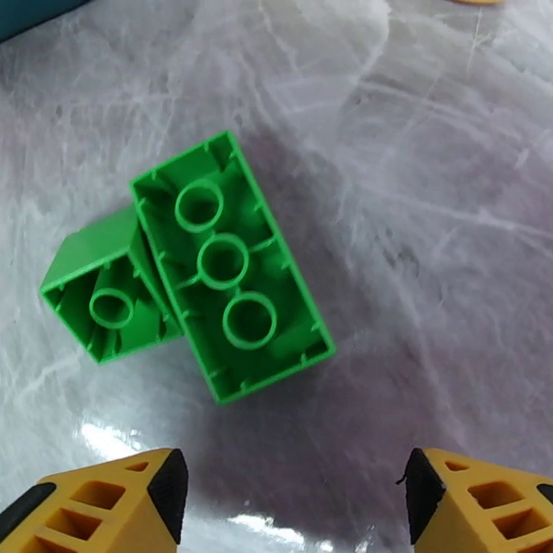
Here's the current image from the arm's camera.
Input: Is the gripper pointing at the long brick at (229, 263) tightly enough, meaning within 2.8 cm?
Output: No
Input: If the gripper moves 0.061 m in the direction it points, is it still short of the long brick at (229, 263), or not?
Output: No
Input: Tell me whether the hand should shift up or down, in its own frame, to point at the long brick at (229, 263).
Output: Up
